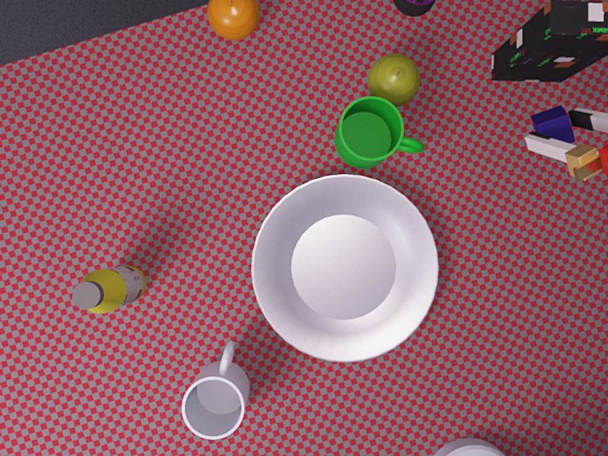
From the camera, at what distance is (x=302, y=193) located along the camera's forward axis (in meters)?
0.76

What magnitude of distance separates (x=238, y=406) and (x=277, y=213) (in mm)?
266

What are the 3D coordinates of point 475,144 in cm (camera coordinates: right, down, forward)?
(23.8, -11.6, 78.9)

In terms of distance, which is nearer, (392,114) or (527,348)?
(392,114)

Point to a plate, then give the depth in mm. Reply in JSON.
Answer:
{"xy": [345, 268], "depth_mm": 776}

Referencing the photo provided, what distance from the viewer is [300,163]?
30.79 inches

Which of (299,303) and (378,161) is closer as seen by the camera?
(378,161)

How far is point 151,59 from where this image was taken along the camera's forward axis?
780 mm

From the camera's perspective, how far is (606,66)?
2.610 feet

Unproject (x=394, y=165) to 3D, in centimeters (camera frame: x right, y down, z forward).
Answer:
(12.5, -8.7, 78.5)

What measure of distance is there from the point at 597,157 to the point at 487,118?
0.23 metres

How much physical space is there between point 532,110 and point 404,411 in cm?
45.3

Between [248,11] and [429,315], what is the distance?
471mm

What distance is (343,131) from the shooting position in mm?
780

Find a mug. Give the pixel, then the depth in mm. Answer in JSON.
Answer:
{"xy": [216, 398], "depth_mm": 768}

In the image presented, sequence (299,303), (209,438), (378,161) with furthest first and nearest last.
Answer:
(299,303) > (378,161) > (209,438)

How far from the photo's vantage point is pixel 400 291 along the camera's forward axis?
0.77m

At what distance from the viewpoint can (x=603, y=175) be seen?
792 mm

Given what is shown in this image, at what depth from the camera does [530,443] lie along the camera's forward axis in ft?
2.56

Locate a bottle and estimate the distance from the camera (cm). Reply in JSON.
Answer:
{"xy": [109, 289], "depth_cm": 64.5}
